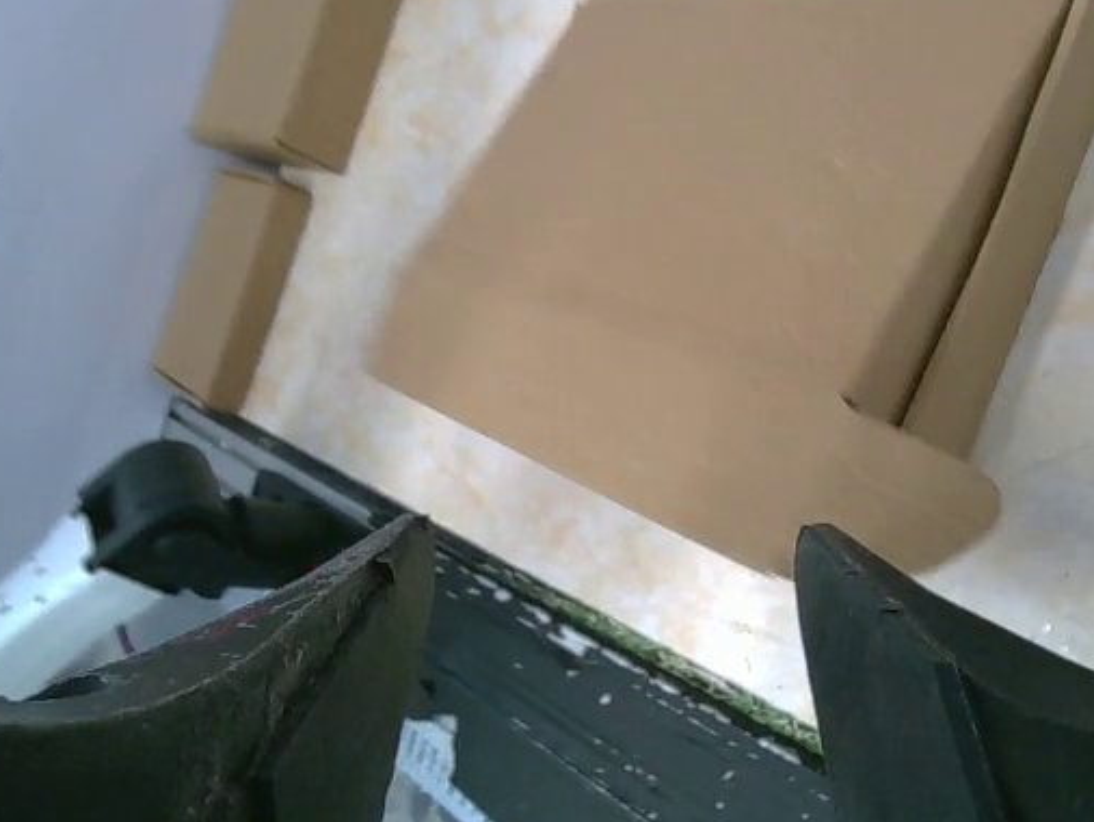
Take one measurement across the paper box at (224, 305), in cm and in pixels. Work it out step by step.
Real size ≈ 19.9 cm
Endpoints: (193, 397), (269, 176)
Size in the image = √((269 − 193)² + (397 − 176)²) = 234 px
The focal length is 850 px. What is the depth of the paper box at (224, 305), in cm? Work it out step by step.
Depth = focal length × real size ÷ size in the image = 850 × 19.9 ÷ 234 = 72.3 cm
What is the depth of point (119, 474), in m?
0.511
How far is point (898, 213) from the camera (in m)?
0.290
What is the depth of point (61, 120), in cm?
70.5
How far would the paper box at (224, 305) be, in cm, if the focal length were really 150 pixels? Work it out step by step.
Depth = focal length × real size ÷ size in the image = 150 × 19.9 ÷ 234 = 12.8 cm
